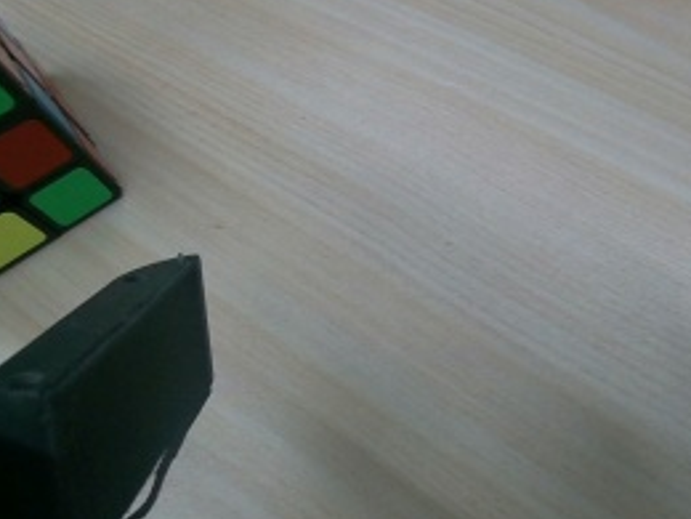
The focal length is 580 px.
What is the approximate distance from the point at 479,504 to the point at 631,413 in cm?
3.7

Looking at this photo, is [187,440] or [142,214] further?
[142,214]

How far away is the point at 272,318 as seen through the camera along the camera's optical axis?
0.139 m

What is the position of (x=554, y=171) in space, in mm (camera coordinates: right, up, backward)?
(53, 22, -141)

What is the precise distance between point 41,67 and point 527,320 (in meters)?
0.162

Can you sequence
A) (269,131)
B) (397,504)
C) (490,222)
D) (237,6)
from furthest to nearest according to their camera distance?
(237,6)
(269,131)
(490,222)
(397,504)

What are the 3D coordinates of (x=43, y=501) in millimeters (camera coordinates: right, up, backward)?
(-29, -24, -62)

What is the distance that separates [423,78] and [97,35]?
0.105 meters

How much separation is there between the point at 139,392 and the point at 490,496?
0.075 m

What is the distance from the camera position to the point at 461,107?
154 mm

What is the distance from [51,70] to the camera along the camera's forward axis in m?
0.185

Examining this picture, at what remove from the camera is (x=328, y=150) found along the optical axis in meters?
0.156

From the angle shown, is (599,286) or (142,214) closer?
(599,286)

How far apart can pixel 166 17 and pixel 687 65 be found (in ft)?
0.516

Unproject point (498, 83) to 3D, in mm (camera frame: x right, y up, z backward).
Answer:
(43, 49, -155)

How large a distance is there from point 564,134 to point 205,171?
0.096 metres

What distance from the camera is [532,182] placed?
5.55 inches

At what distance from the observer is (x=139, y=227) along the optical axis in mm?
156

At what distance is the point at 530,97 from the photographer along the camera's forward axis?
152 millimetres

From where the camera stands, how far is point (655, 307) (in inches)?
4.84

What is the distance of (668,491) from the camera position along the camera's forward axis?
10.9 cm

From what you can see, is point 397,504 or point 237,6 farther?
point 237,6

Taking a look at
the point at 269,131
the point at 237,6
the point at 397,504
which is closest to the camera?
the point at 397,504
